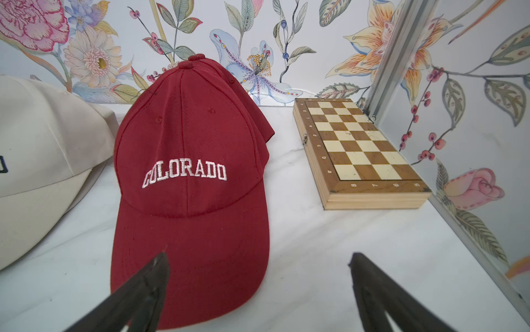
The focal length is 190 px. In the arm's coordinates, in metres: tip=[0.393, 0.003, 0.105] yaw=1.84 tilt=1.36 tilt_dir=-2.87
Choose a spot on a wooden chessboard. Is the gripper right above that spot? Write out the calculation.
Wooden chessboard: pixel (363, 174)
Spot straight below the gripper: (256, 319)
Gap right in the picture ~ 0.131 m
Gap up in the picture ~ 0.129 m
Picture right, in the arm's axes = (cos(yaw), sin(yaw)) = (cos(1.84), sin(1.84)) = (-0.266, 0.964)
Picture up, in the arm's axes = (-sin(yaw), cos(yaw)) = (-0.964, -0.266)
Move = gap right * picture right + gap up * picture up = 0.131 * (-0.266, 0.964) + 0.129 * (-0.964, -0.266) = (-0.159, 0.092) m
Goal = tip + move = (0.393, 0.003) + (-0.159, 0.092) = (0.234, 0.095) m
Distance to move = sqrt((-0.159)**2 + 0.092**2) = 0.184 m
Lined up (within 0.02 m)? 0.184 >= 0.02, so no
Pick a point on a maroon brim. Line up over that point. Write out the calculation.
Maroon brim: pixel (214, 244)
Spot straight below the gripper: (256, 319)
Gap right in the picture ~ -0.041 m
Gap up in the picture ~ 0.044 m
Picture right, in the arm's axes = (cos(yaw), sin(yaw)) = (cos(1.84), sin(1.84)) = (-0.266, 0.964)
Picture up, in the arm's axes = (-sin(yaw), cos(yaw)) = (-0.964, -0.266)
Move = gap right * picture right + gap up * picture up = -0.041 * (-0.266, 0.964) + 0.044 * (-0.964, -0.266) = (-0.032, -0.051) m
Goal = tip + move = (0.393, 0.003) + (-0.032, -0.051) = (0.361, -0.048) m
Distance to move = sqrt((-0.032)**2 + (-0.051)**2) = 0.060 m
Lined up before the move (within 0.02 m)? 0.060 >= 0.02, so no
